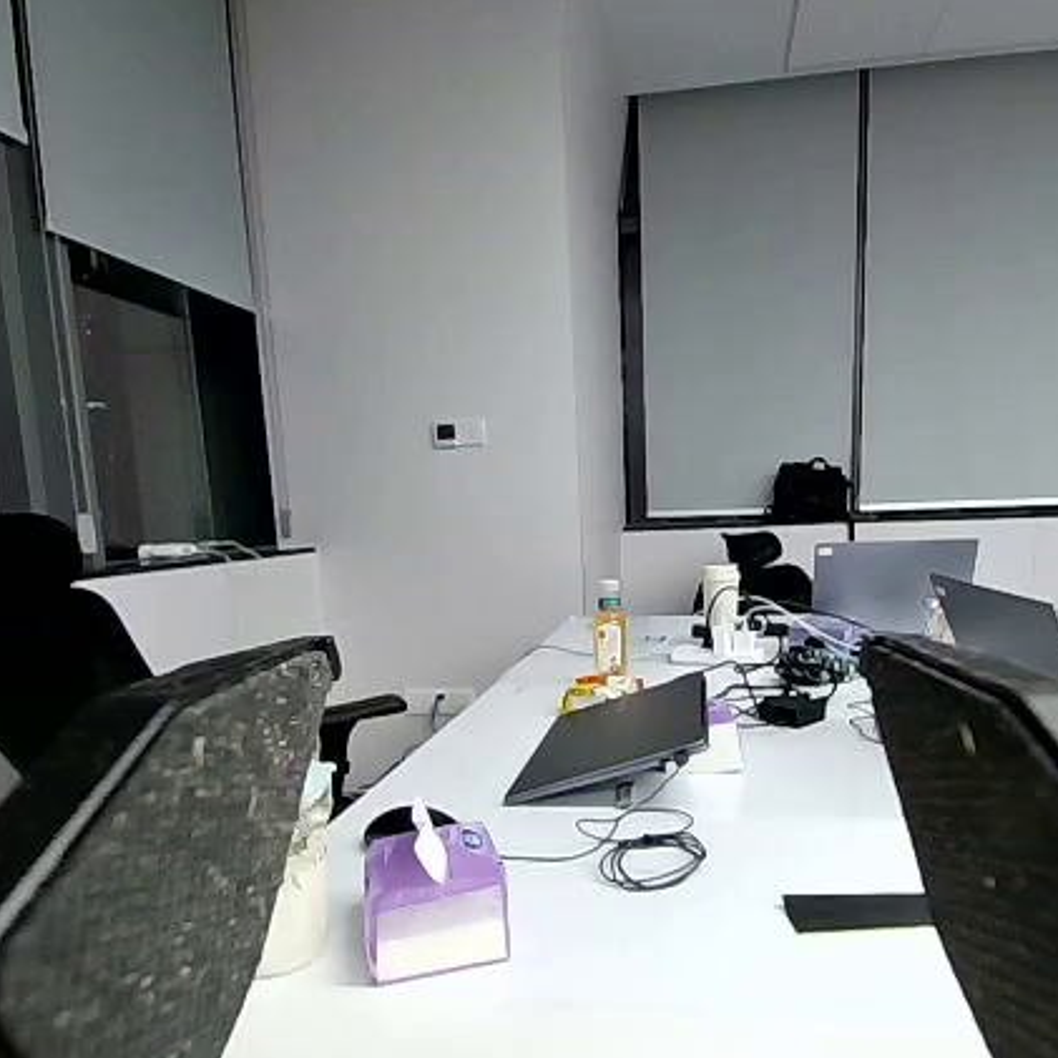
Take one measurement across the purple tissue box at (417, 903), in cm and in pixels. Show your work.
Actual size ≈ 9.7 cm
Opposite edges: (366, 914), (504, 887)
Size in the image = √((504 - 366)² + (914 - 887)²) = 141 px
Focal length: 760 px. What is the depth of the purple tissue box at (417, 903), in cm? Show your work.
Distance = focal length × actual size / size in the image = 760 × 9.7 / 141 = 52.3 cm
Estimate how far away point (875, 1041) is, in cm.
46.3
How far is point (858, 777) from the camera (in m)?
0.878
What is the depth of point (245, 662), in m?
0.078
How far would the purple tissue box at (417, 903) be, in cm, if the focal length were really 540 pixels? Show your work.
Distance = focal length × actual size / size in the image = 540 × 9.7 / 141 = 37.1 cm
